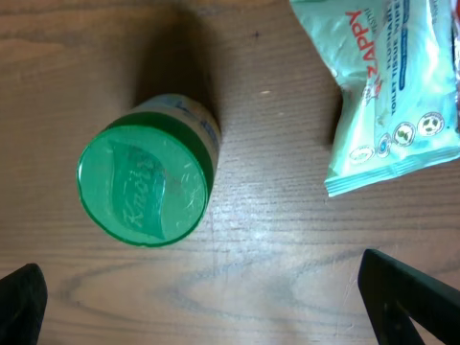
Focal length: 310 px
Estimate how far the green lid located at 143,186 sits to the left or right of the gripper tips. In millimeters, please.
24 millimeters left to line up with the green lid located at 143,186.
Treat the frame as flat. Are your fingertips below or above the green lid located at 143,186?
The fingertips appear below the green lid located at 143,186 in the frame.
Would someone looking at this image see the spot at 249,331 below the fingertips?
Yes.
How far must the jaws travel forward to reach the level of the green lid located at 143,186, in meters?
I'd say 0.057 meters.
